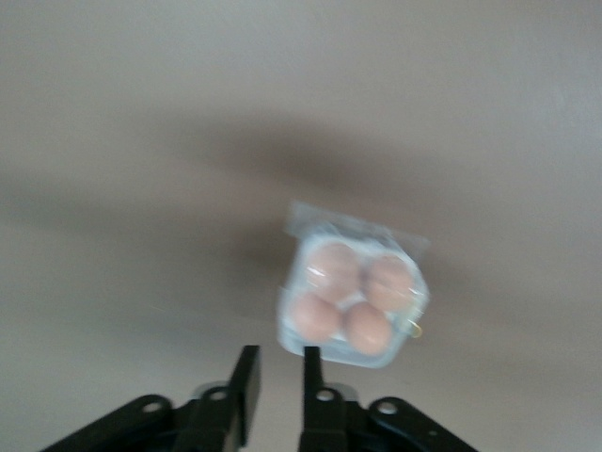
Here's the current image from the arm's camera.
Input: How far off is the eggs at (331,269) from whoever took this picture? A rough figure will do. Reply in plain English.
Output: Relative to the camera, the eggs at (331,269) sit at a depth of 280 mm.
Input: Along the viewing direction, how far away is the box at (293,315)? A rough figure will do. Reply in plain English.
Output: Seen from the camera, the box at (293,315) lies at a depth of 305 mm.
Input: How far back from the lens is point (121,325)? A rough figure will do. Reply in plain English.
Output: The camera sees point (121,325) at a depth of 337 mm.
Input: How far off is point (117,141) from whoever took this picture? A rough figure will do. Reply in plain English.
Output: Point (117,141) sits 269 mm from the camera.
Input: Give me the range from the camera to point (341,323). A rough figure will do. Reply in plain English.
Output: As far as I can tell, point (341,323) is 298 mm from the camera.
